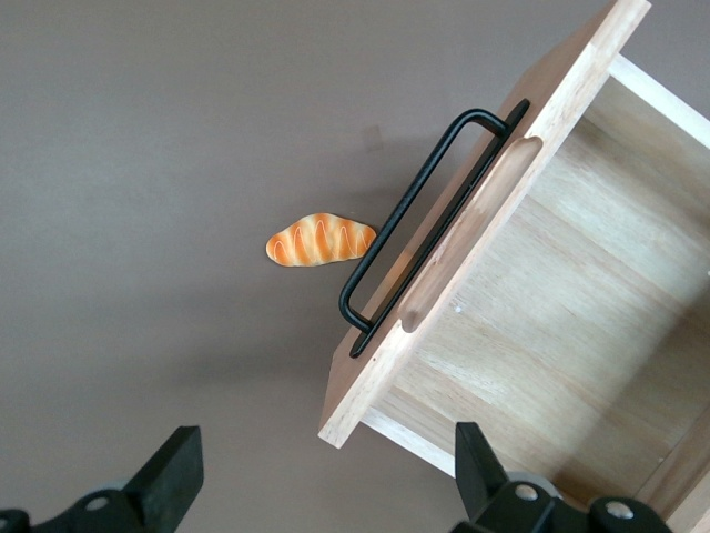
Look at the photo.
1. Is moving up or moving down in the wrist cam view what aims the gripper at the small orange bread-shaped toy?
up
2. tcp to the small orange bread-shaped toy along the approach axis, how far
36 cm
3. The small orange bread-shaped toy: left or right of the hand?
left
